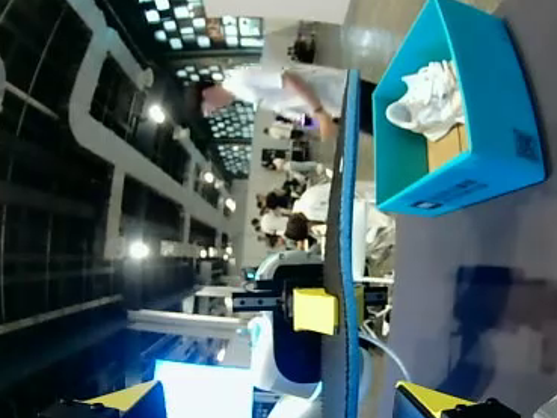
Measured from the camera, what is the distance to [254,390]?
173.9 cm

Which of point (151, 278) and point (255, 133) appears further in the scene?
point (255, 133)

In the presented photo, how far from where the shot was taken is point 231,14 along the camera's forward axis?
539.3cm

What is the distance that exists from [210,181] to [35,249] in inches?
187.07

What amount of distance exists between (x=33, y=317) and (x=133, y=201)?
129.48 inches

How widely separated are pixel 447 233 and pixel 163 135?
25.356 feet

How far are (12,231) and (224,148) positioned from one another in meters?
5.505

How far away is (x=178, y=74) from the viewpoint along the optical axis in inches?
284.98

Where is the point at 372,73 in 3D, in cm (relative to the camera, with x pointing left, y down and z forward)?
(-112.5, -172.8, 358.3)

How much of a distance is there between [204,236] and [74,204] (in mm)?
3451

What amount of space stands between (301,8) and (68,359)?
25.009 ft

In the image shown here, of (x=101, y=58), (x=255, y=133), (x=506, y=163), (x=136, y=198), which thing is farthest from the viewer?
(x=255, y=133)

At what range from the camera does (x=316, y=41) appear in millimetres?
6670

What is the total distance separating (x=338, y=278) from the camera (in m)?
0.155

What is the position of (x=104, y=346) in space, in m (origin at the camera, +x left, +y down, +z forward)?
(3.531, 2.591, 5.249)

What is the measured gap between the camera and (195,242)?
759.8 cm

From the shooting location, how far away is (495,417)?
0.056 metres

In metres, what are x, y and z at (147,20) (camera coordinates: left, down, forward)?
(2.893, -4.453, 5.883)

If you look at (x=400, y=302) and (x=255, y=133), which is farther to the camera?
(x=255, y=133)

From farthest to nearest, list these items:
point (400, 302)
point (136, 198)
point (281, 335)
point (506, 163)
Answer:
point (136, 198) → point (400, 302) → point (506, 163) → point (281, 335)

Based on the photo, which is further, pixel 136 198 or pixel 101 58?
pixel 136 198

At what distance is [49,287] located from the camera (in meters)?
4.211

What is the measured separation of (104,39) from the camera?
4853mm
